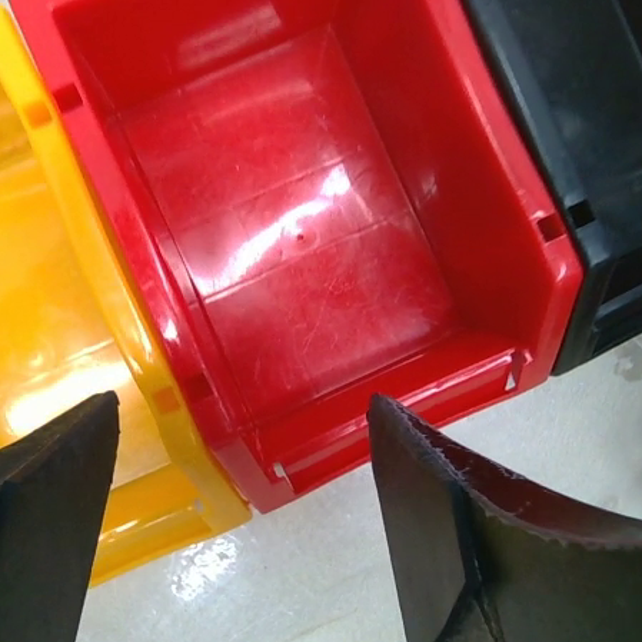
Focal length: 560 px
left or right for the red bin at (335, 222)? right
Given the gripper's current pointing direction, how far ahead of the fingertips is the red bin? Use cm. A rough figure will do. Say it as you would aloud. eleven centimetres
